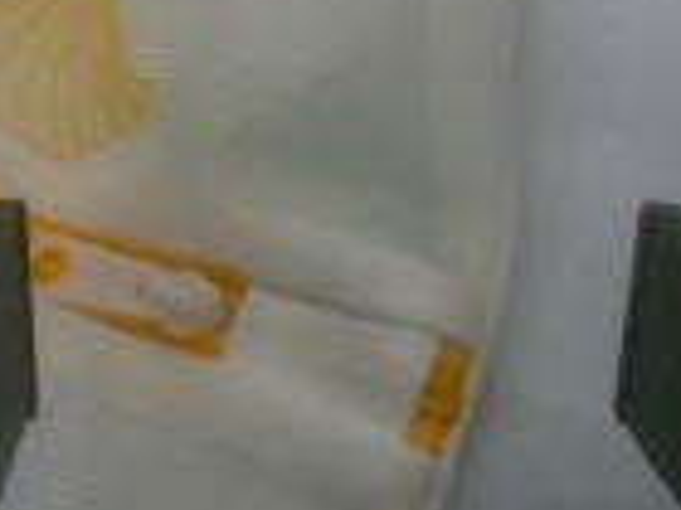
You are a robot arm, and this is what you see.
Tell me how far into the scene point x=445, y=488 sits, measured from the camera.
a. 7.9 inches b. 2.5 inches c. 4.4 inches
c
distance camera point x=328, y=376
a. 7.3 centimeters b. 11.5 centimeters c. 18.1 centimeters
b
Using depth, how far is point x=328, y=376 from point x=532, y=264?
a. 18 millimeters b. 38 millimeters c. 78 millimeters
b
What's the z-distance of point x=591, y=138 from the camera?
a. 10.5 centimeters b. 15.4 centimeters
b
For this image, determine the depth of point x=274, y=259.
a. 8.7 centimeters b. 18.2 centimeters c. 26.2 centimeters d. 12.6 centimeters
d
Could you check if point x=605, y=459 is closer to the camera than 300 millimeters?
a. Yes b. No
a
